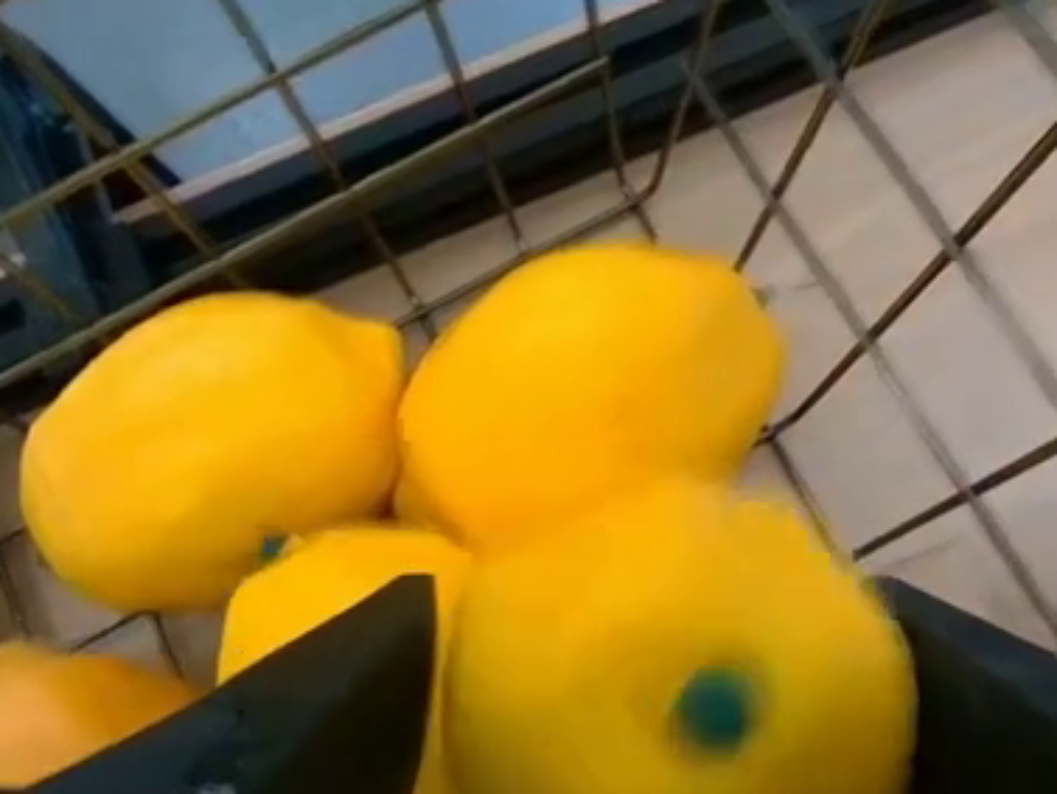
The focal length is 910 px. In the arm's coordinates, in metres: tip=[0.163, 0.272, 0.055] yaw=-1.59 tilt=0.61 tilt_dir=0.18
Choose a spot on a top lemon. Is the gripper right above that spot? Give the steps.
Top lemon: pixel (503, 733)
Where the gripper would land: (652, 618)
Offset right in the image ≈ -0.013 m
Offset up in the image ≈ -0.012 m
Image right, in the arm's axes = (cos(yaw), sin(yaw)) = (cos(-1.59), sin(-1.59)) = (-0.019, -1.000)
Image up, in the arm's axes = (-sin(yaw), cos(yaw)) = (1.000, -0.019)
Move = offset right * image right + offset up * image up = -0.013 * (-0.019, -1.000) + (-0.012) * (1.000, -0.019) = (-0.012, 0.013) m
Target = tip + move = (0.163, 0.272) + (-0.012, 0.013) = (0.151, 0.285) m
Length of the move = sqrt((-0.012)^2 + 0.013^2) = 0.018 m
Lined up (within 0.02 m)? 0.018 < 0.02, so yes
